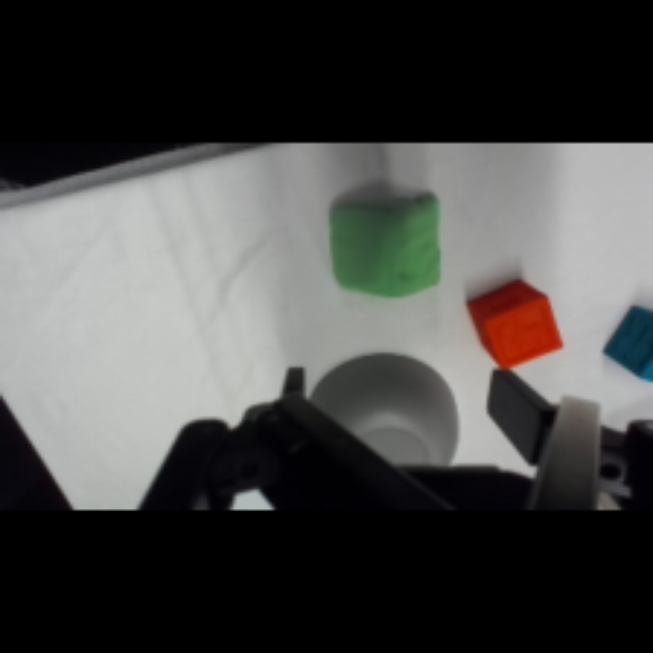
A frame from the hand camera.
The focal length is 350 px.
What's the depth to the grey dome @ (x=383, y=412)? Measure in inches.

13.4 inches

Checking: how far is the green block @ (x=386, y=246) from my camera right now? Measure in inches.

12.2 inches

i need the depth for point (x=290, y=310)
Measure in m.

0.365 meters

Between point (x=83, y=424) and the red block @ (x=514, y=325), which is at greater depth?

point (x=83, y=424)

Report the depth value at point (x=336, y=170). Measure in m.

0.316 meters

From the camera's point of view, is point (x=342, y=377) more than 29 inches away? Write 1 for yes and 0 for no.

0

